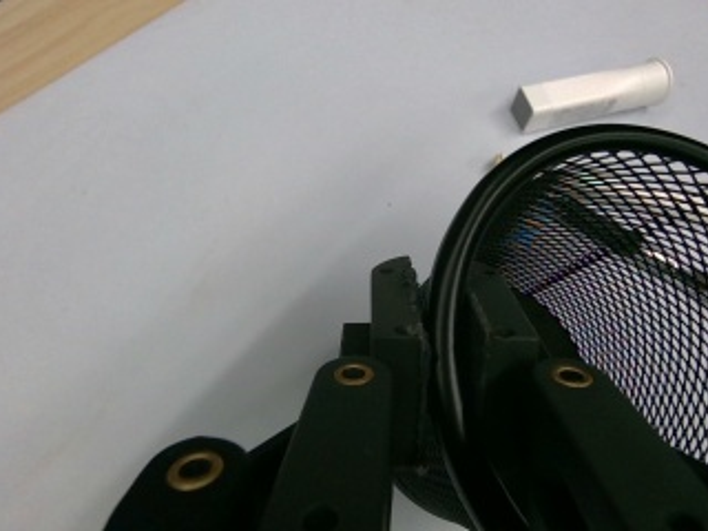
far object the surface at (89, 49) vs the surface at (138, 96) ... the surface at (89, 49)
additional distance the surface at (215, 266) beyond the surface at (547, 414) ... 6.4 inches
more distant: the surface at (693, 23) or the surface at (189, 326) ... the surface at (693, 23)
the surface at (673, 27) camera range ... 12.0 inches
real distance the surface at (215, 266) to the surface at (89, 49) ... 7.2 inches
